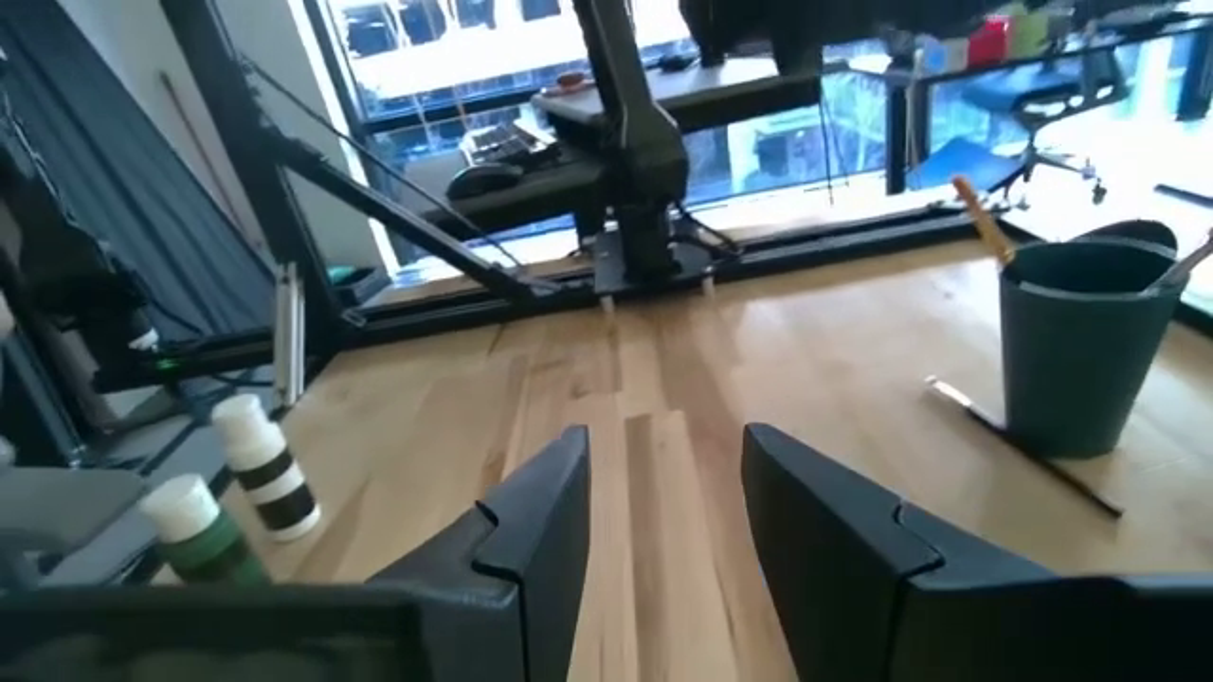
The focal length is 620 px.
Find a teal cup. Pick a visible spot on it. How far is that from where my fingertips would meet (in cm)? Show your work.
Where the fingertips would meet: at (678, 444), depth ≈ 10.9 cm
Teal cup: at (1085, 319), depth ≈ 30.2 cm
Forward = object depth - fingertip depth = 30.2 - 10.9 = 19.3 cm
Right of the fingertips ≈ 22.2 cm
Down from the fingertips ≈ -2.9 cm
Straight-line distance = √(forward² + right² + down²) = √(19.3² + 22.2² + (-2.9)²) = 29.6 cm
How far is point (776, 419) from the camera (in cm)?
42.9
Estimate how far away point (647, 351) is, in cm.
55.1
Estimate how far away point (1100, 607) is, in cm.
3.7
